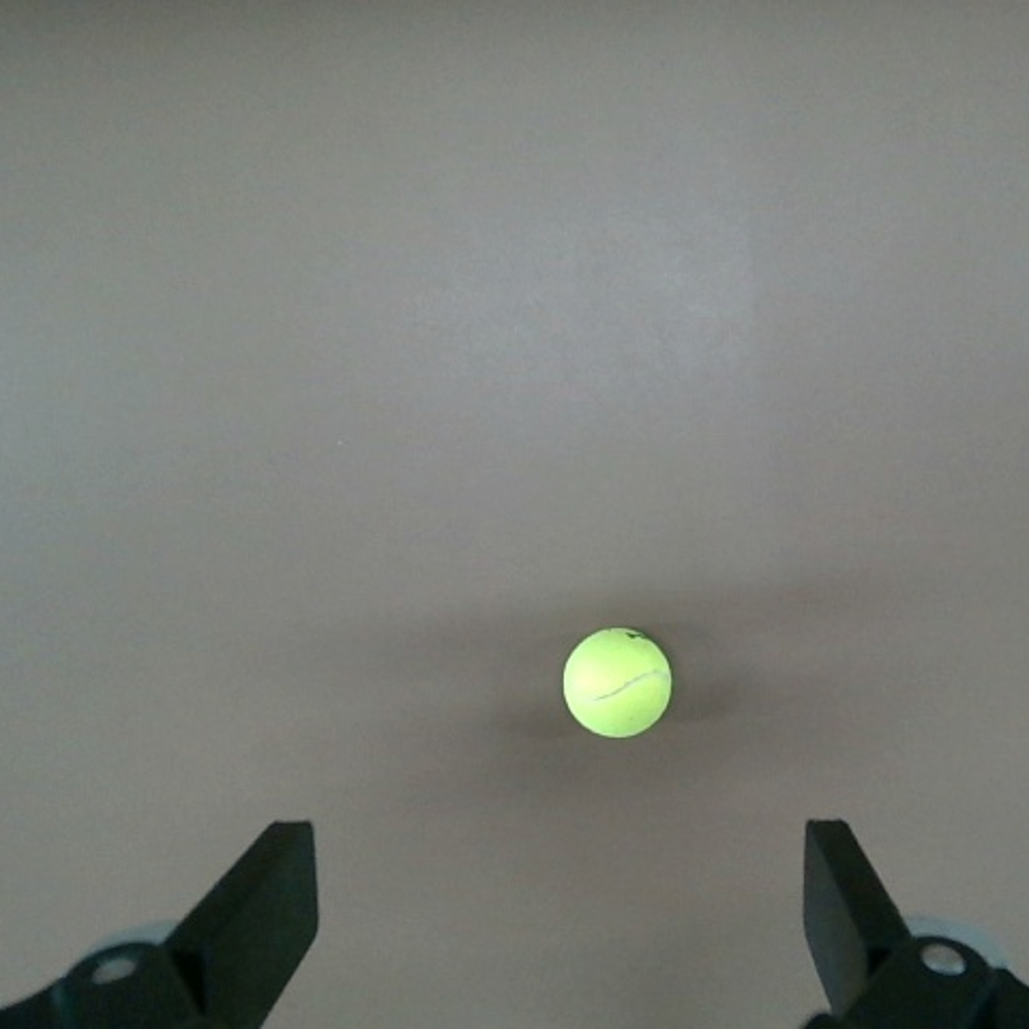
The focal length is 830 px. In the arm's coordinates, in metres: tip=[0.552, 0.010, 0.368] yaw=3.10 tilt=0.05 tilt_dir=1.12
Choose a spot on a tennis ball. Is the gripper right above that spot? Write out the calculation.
Tennis ball: pixel (616, 669)
Going straight down, the gripper lands at: (613, 536)
Gap right in the picture ≈ 0.001 m
Gap up in the picture ≈ -0.080 m
Picture right, in the arm's axes = (cos(yaw), sin(yaw)) = (cos(3.10), sin(3.10)) = (-0.999, 0.042)
Picture up, in the arm's axes = (-sin(yaw), cos(yaw)) = (-0.042, -0.999)
Move = gap right × picture right + gap up × picture up = 0.001 × (-0.999, 0.042) + (-0.080) × (-0.042, -0.999) = (0.002, 0.080) m
Target = tip + move = (0.552, 0.010) + (0.002, 0.080) = (0.554, 0.090) m
Distance to move = √(0.002² + 0.080²) = 0.080 m
Lined up (within 0.02 m)? 0.080 ≥ 0.02, so no
